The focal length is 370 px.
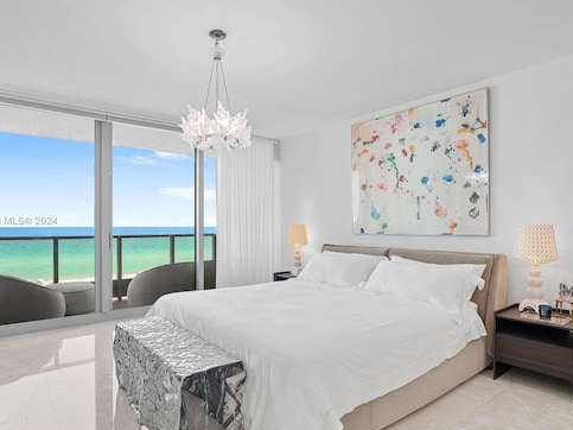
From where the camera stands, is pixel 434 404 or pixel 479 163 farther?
pixel 479 163

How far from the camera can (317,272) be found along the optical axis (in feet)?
13.7

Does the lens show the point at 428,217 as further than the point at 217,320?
Yes

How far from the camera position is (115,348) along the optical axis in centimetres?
276

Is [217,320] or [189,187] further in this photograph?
[189,187]

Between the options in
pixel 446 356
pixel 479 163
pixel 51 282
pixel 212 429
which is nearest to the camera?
pixel 212 429

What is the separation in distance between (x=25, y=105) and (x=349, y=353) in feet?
13.8

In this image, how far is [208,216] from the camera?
5.34 metres

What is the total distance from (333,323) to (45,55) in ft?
10.00

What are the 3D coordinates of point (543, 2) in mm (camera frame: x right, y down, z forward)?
(1574, -1293, 2322)

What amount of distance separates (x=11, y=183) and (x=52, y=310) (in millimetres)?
1495

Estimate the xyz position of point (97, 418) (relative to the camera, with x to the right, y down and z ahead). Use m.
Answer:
(-1.18, 1.28, 2.32)

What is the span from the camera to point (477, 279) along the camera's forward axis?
305 cm

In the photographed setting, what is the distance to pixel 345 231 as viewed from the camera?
4.87m

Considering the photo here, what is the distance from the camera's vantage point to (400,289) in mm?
3269

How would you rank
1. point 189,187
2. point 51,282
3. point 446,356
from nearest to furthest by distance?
1. point 446,356
2. point 51,282
3. point 189,187

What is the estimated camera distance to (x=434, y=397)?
252 cm

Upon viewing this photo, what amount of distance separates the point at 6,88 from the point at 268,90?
2.62m

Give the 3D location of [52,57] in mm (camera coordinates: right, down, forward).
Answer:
(-1899, -1276, 3060)

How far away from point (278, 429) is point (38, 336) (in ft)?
11.2

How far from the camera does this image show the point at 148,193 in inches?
194

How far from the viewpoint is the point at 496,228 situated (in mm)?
3441

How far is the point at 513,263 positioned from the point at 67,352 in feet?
13.7
